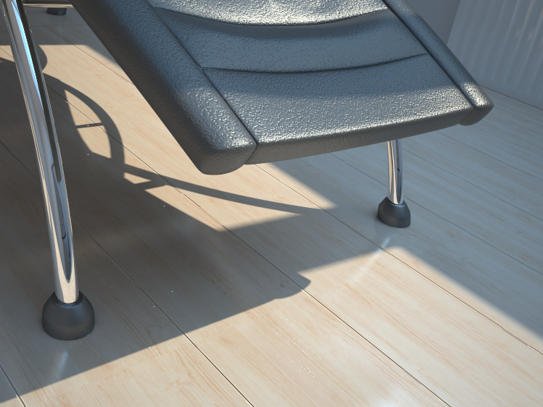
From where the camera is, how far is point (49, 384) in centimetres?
83

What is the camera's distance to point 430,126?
1.02 metres

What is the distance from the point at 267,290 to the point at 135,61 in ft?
1.59

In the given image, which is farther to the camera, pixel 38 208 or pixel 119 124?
pixel 119 124

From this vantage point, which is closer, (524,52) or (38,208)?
(38,208)

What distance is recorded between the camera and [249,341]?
0.98 m

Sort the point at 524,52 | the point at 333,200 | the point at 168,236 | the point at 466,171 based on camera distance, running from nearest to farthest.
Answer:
the point at 168,236 → the point at 333,200 → the point at 466,171 → the point at 524,52

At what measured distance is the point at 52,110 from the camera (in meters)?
1.62

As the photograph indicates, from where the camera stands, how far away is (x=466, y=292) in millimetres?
1217

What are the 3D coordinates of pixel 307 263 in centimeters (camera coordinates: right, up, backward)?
(7, -11, -120)

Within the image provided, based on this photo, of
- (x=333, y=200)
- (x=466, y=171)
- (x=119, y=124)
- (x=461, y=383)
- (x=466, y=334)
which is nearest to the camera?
(x=461, y=383)

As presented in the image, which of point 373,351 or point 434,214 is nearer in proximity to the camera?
point 373,351

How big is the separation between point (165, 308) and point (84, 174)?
0.47m

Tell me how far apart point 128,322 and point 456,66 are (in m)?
0.70

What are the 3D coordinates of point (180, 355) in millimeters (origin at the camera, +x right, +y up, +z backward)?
(-130, -216, -922)

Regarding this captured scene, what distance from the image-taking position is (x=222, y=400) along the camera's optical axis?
862 mm

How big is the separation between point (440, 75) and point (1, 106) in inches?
42.3

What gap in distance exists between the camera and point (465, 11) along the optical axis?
2634mm

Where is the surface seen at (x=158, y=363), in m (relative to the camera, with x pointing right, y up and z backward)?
(-0.16, -0.22, -0.90)

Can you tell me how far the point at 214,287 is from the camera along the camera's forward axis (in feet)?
3.55

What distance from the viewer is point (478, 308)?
46.4 inches

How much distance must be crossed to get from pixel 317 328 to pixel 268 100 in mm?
396

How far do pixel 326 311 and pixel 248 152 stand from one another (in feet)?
1.38
